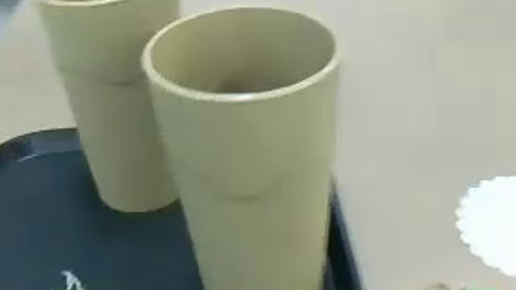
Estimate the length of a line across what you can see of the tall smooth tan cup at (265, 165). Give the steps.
Actual size ≈ 7.1 cm
Edge pixels: (178, 188), (333, 149)
Size in pixels = √((333 - 178)² + (188 - 149)²) = 160 px
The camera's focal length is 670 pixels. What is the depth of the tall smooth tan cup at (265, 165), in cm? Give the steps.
Distance from the camera = focal length × actual size / size in pixels = 670 × 7.1 / 160 = 29.7 cm
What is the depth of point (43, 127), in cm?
53.1
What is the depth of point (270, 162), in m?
0.273
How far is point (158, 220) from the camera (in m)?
0.428
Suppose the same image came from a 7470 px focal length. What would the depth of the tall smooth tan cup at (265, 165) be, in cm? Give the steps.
Distance from the camera = focal length × actual size / size in pixels = 7470 × 7.1 / 160 = 331.5 cm
